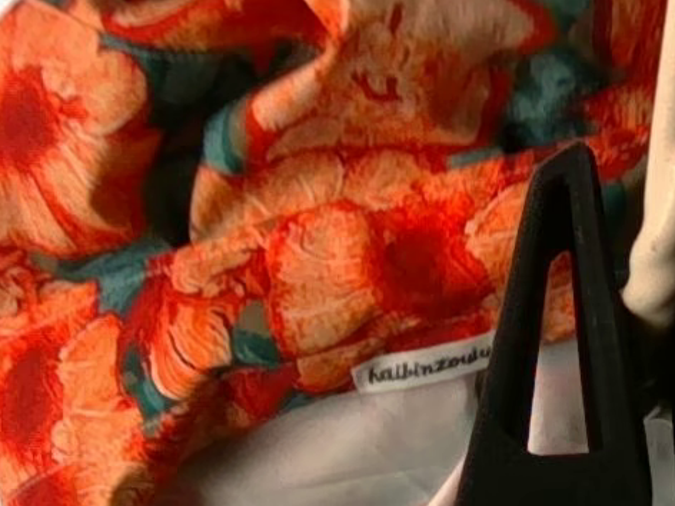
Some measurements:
Operator: distance camera the spot at <3, 86>
Use millimeters. Number only.
Robot: 314
Operator: In this picture, how far from the camera is the spot at <306, 372> in millimeters? Number only.
Robot: 309
Operator: I want to know how far the spot at <3, 86> is from the spot at <146, 399>. Use millimeters. Number only.
Robot: 108
Operator: what is distance of the spot at <122, 247> to the camera
Use millimeters. Number only.
Robot: 313
Operator: What is the depth value of the spot at <335, 306> in millimeters? Number only.
Robot: 294
Operator: How far back from the lens is the spot at <150, 176> in millimeters? Number only.
Robot: 298
